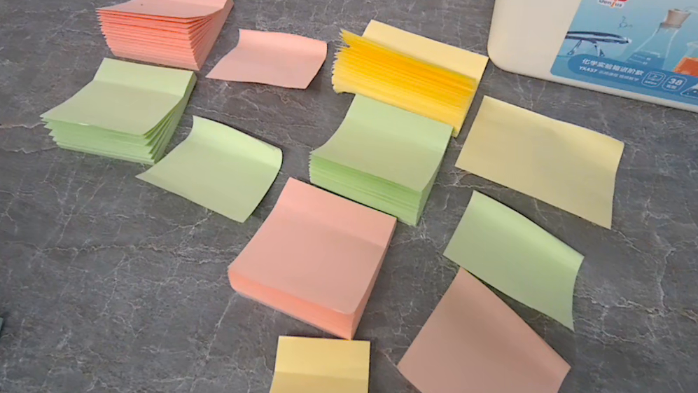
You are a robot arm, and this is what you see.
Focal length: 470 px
Operator: If you pan a magnifier downward starting at the photo's top edge, which of the green page near 500,246 or the pink page near 482,363 does it pass over first?
Robot: The green page
Operator: Suppose you trimmed away the right half of the picture. Would most of the green page near 500,246 remain?
Robot: No
